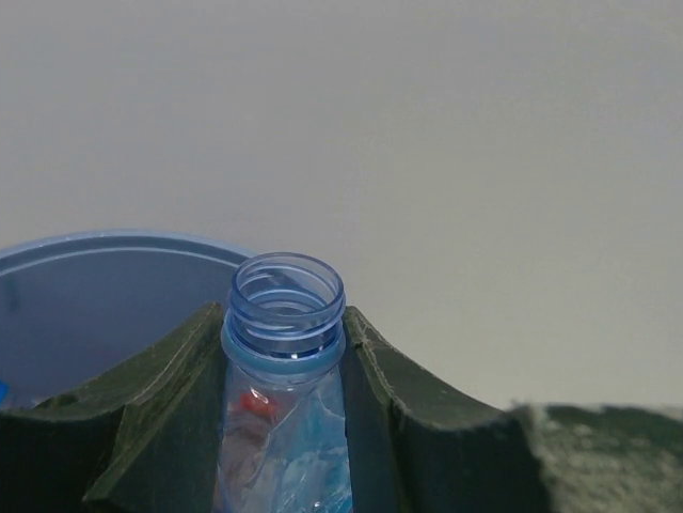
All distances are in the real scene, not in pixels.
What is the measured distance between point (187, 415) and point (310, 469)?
0.221ft

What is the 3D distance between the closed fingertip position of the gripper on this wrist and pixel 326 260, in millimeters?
205

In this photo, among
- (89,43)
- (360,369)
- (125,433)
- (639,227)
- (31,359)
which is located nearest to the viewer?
(125,433)

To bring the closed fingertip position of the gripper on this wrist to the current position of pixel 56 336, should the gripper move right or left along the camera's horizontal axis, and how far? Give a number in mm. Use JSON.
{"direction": "left", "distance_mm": 139}

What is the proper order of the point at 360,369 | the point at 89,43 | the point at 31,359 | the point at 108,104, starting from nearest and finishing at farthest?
1. the point at 360,369
2. the point at 31,359
3. the point at 89,43
4. the point at 108,104

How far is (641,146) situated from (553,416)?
1.006ft

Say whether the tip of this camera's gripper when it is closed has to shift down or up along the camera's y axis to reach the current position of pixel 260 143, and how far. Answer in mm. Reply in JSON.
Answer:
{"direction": "up", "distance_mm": 91}

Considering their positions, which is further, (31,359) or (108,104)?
(108,104)

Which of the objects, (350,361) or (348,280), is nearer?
(350,361)

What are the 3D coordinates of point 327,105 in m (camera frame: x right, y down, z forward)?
(-0.009, -0.091, 0.279)

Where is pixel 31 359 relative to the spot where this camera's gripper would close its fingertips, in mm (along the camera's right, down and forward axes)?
(-148, 37, 85)

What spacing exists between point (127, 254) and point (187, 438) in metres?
0.182

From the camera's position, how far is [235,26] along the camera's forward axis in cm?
25.4

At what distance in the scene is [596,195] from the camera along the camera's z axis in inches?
12.01

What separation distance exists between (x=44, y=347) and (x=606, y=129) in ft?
1.117

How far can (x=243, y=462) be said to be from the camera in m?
0.139

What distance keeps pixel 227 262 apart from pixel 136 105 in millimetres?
121

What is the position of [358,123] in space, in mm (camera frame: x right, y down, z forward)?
(9, -81, 285)

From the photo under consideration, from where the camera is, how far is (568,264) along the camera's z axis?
33.9 centimetres

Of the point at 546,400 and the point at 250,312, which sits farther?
the point at 546,400

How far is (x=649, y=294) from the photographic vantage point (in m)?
0.350

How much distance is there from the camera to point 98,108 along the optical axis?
28.6cm

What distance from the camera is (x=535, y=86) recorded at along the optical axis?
267mm

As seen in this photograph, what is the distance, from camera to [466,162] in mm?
297

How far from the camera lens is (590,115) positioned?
10.86 inches

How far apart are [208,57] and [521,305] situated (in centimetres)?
28.3

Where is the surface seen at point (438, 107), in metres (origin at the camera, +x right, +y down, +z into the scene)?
(0.056, -0.087, 0.277)
